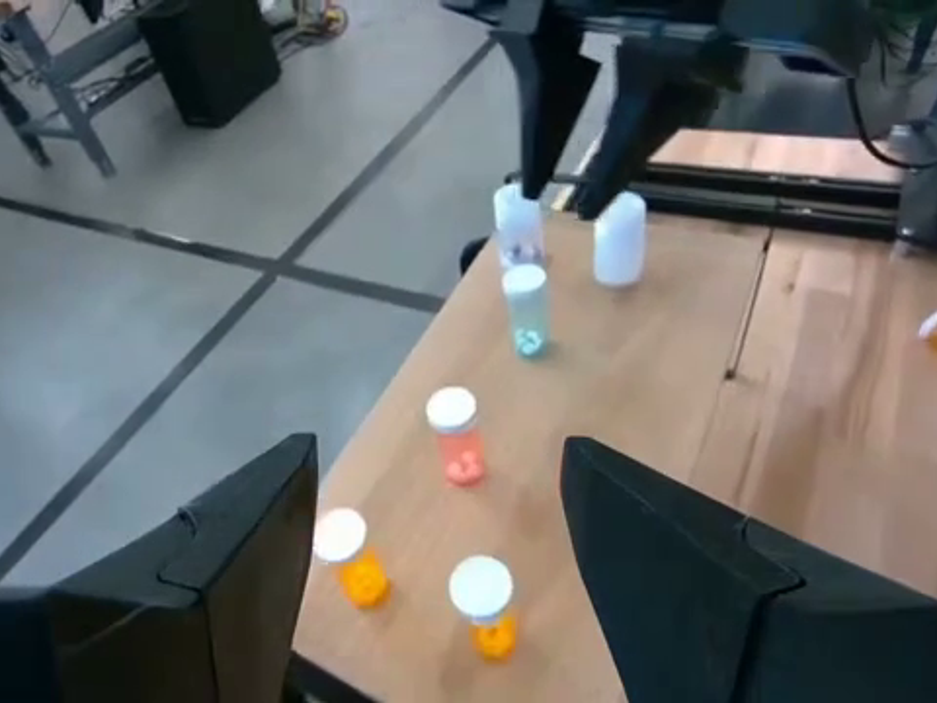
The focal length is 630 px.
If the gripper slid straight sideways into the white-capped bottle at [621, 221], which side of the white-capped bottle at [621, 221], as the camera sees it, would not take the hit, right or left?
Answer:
Right.
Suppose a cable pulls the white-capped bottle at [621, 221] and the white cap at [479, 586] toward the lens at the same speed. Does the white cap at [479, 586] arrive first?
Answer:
Yes.
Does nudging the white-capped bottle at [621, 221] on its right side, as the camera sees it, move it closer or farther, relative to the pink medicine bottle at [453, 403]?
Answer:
Closer.
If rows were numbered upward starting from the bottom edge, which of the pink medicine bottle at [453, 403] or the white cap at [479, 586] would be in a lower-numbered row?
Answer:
The white cap.
